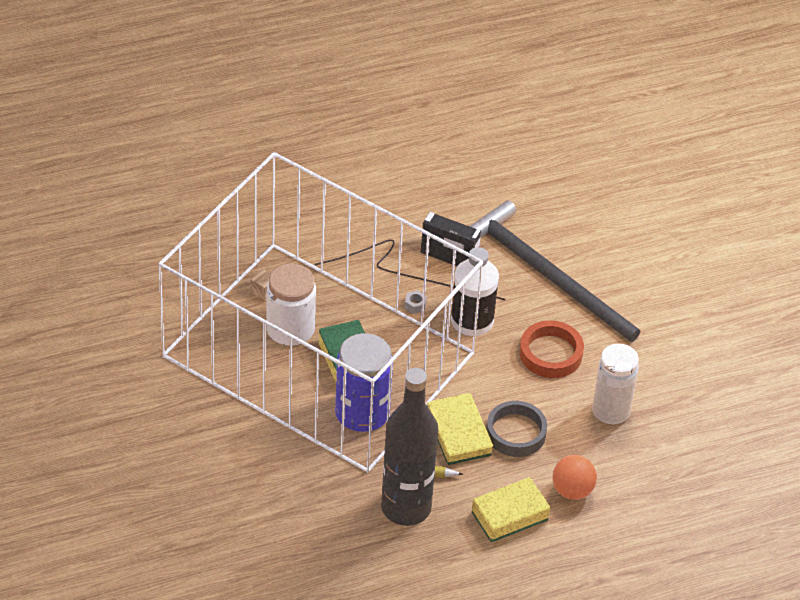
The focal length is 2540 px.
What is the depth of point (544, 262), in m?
4.106
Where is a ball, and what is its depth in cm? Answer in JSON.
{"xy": [574, 477], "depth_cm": 377.1}
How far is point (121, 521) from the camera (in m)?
3.755
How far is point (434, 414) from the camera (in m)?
3.885
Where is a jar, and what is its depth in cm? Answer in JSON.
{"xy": [291, 303], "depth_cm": 392.1}
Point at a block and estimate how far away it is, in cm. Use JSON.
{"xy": [260, 284], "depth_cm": 404.0}
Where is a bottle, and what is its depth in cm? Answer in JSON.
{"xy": [410, 455], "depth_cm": 364.7}
